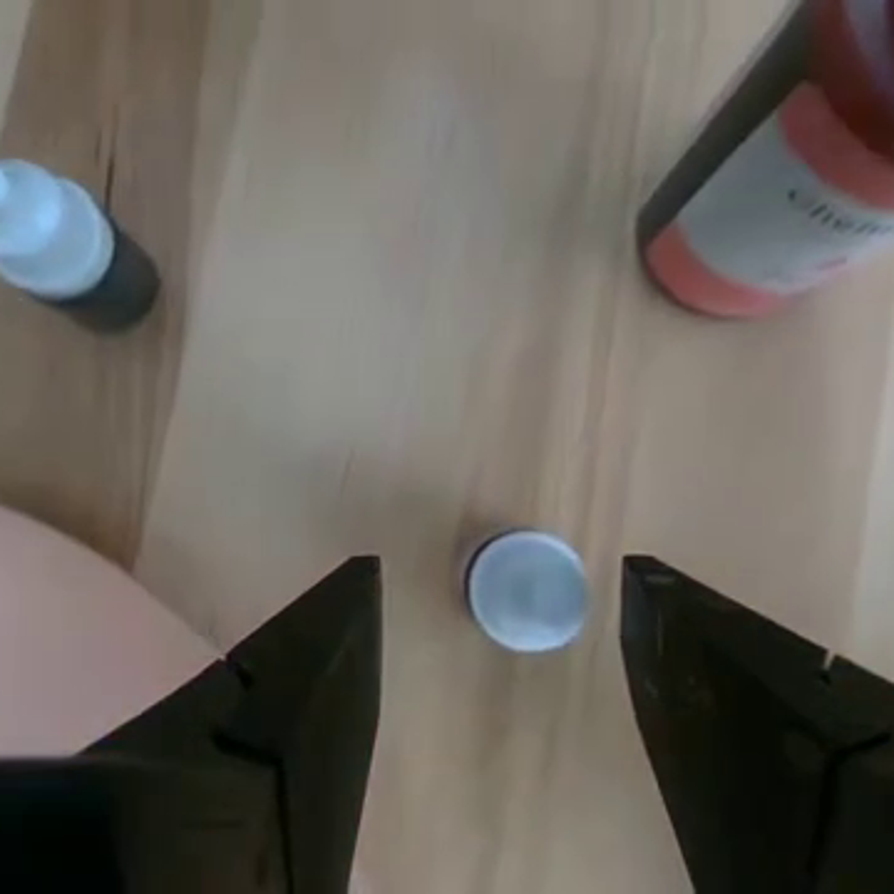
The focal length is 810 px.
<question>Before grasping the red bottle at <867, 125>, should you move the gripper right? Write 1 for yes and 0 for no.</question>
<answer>1</answer>
